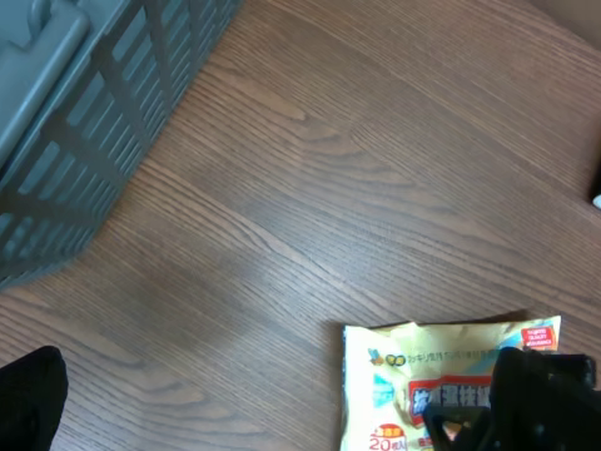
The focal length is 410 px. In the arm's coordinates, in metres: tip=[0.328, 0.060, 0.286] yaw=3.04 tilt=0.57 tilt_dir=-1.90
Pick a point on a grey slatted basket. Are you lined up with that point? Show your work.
Grey slatted basket: at (15, 124)
Going straight down, the gripper lands at: (225, 293)
Gap right in the picture: about -0.079 m
Gap up in the picture: about 0.070 m
Picture right, in the arm's axes = (cos(yaw), sin(yaw)) = (cos(3.04), sin(3.04)) = (-0.995, 0.101)
Picture up, in the arm's axes = (-sin(yaw), cos(yaw)) = (-0.101, -0.995)
Move = gap right * picture right + gap up * picture up = -0.079 * (-0.995, 0.101) + 0.070 * (-0.101, -0.995) = (0.072, -0.078) m
Target = tip + move = (0.328, 0.060) + (0.072, -0.078) = (0.400, -0.018) m
Distance to move = sqrt(0.072^2 + (-0.078)^2) = 0.106 m
Lined up (within 0.02 m)? 0.106 >= 0.02, so no
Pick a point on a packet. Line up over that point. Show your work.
Packet: at (416, 365)
Going straight down, the gripper lands at: (225, 293)
Gap right in the picture: about 0.188 m
Gap up in the picture: about -0.070 m
Picture right, in the arm's axes = (cos(yaw), sin(yaw)) = (cos(3.04), sin(3.04)) = (-0.995, 0.101)
Picture up, in the arm's axes = (-sin(yaw), cos(yaw)) = (-0.101, -0.995)
Move = gap right * picture right + gap up * picture up = 0.188 * (-0.995, 0.101) + (-0.070) * (-0.101, -0.995) = (-0.180, 0.089) m
Target = tip + move = (0.328, 0.060) + (-0.180, 0.089) = (0.148, 0.149) m
Distance to move = sqrt((-0.180)^2 + 0.089^2) = 0.201 m
Lined up already (within 0.02 m)? 0.201 >= 0.02, so no
